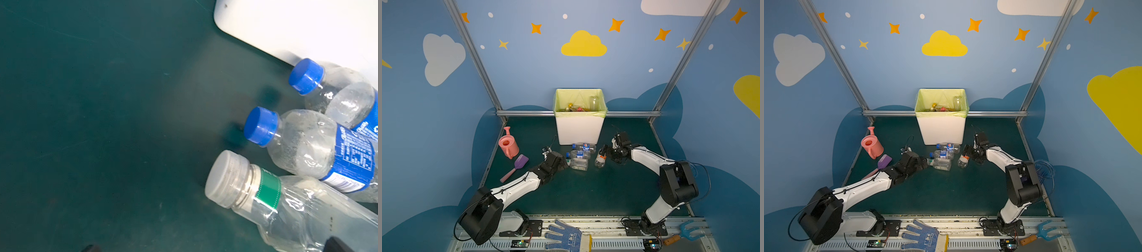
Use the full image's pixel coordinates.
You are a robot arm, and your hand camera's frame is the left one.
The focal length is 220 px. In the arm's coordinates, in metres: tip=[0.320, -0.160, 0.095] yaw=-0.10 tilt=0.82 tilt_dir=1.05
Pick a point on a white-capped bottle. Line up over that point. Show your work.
White-capped bottle: at (306, 216)
Where the gripper would land: (162, 222)
Error right in the image ~ 0.095 m
Error up in the image ~ 0.005 m
Image right, in the arm's axes = (cos(yaw), sin(yaw)) = (cos(-0.10), sin(-0.10)) = (0.995, -0.100)
Image up, in the arm's axes = (-sin(yaw), cos(yaw)) = (0.100, 0.995)
Move = error right * image right + error up * image up = 0.095 * (0.995, -0.100) + 0.005 * (0.100, 0.995) = (0.095, -0.005) m
Goal = tip + move = (0.320, -0.160) + (0.095, -0.005) = (0.415, -0.165) m
Distance to move = sqrt(0.095**2 + (-0.005)**2) = 0.095 m
Already lined up (within 0.02 m)? 0.095 >= 0.02, so no
